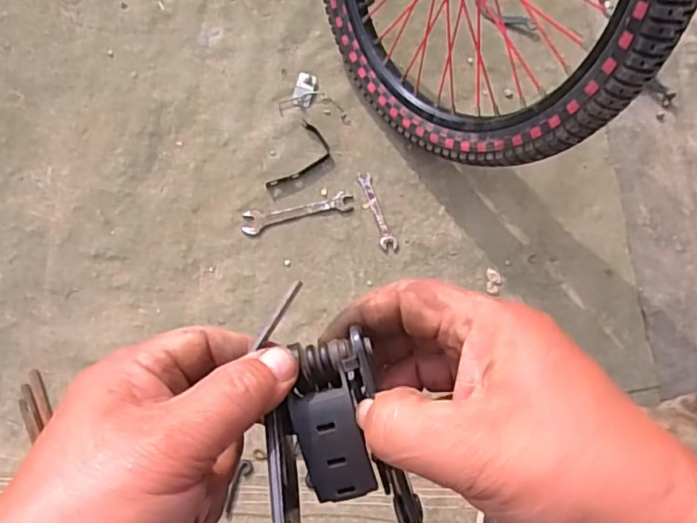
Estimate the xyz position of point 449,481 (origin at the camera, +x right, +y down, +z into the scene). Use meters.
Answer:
(0.032, 0.071, 0.189)

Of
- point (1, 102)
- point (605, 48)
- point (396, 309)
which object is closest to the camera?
point (396, 309)

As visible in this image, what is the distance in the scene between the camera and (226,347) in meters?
0.250

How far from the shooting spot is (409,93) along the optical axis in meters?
0.768

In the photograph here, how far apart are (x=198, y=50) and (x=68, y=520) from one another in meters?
0.762

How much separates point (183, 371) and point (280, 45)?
704mm

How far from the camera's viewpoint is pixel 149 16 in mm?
824

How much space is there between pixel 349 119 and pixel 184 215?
267 millimetres

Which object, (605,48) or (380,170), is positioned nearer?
(605,48)

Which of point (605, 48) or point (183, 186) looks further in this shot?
point (183, 186)

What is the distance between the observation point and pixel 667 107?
88.9 cm

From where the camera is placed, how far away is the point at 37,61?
0.779m

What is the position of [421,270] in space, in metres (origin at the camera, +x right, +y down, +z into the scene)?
(0.094, 0.012, 0.763)

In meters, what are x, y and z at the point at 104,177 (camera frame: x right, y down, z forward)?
(-0.323, -0.111, 0.747)

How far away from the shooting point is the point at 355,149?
80.8 centimetres

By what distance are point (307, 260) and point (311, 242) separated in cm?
2.6

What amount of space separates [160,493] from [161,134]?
2.213 ft

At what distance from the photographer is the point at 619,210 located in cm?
82.5

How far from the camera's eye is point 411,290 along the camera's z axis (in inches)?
9.30

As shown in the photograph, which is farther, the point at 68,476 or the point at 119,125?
the point at 119,125

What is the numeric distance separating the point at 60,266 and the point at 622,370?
2.365 feet

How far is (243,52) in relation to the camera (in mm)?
828

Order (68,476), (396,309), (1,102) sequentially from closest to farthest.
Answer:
(68,476), (396,309), (1,102)
